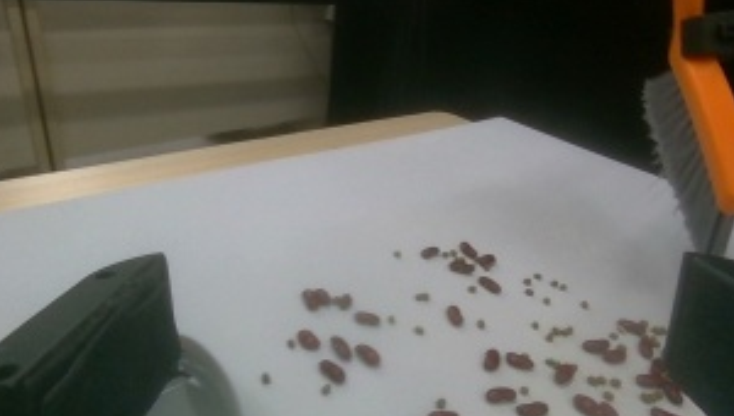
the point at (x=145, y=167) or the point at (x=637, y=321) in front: point at (x=637, y=321)
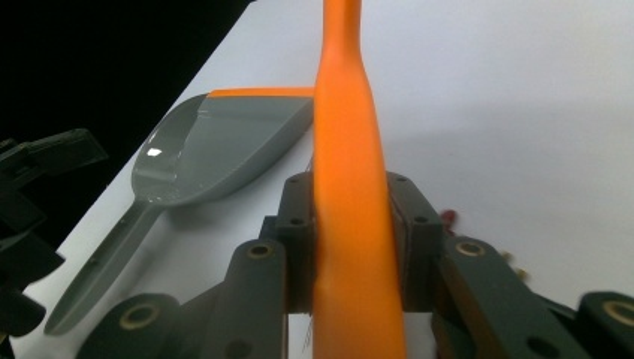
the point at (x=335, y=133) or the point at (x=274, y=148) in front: point at (x=335, y=133)
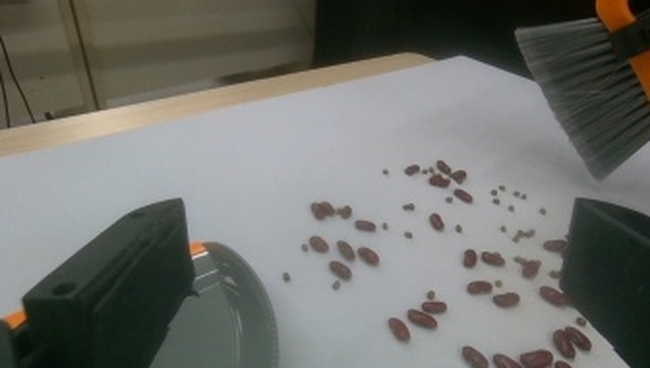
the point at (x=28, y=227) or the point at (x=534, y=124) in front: point at (x=28, y=227)
